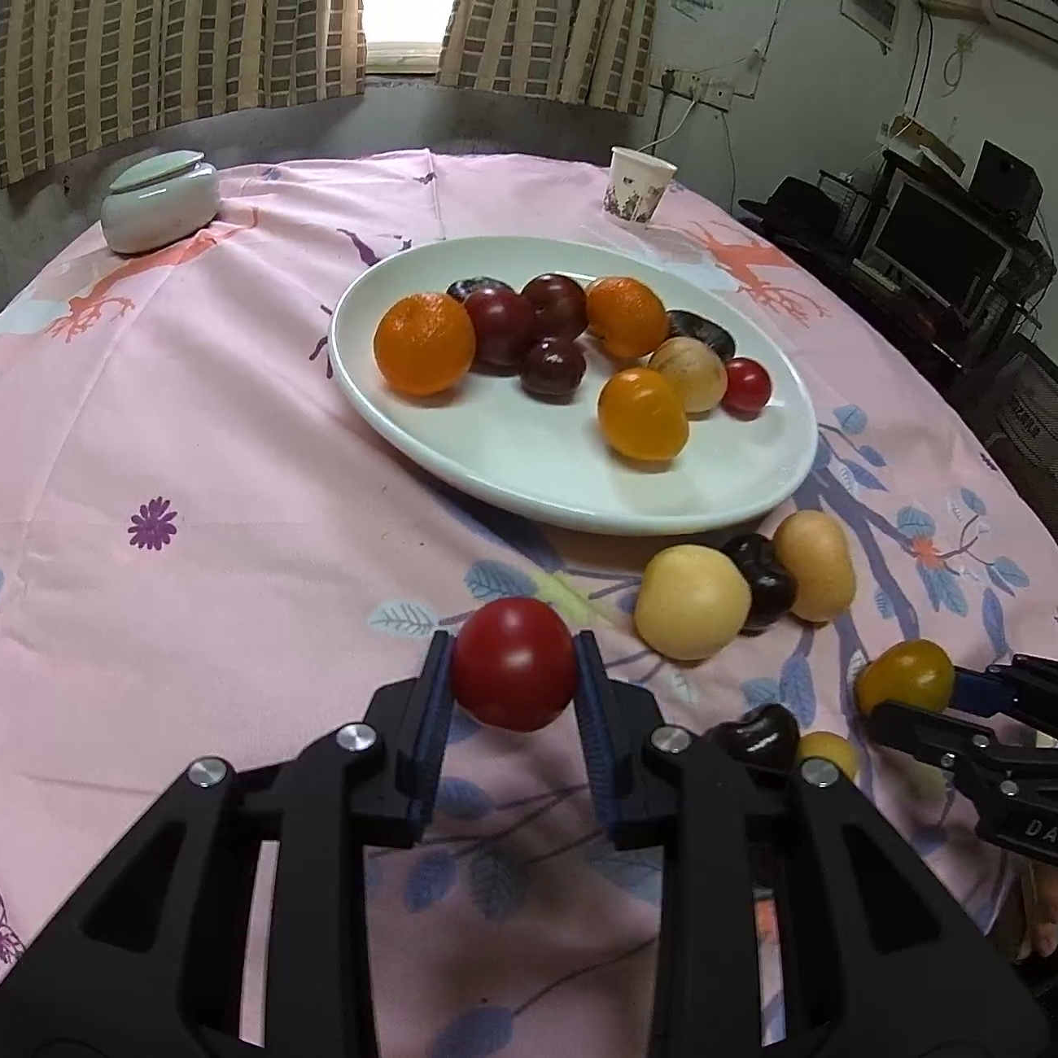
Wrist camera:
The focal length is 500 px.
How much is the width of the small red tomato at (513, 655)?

0.028 m

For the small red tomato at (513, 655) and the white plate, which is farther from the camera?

the white plate

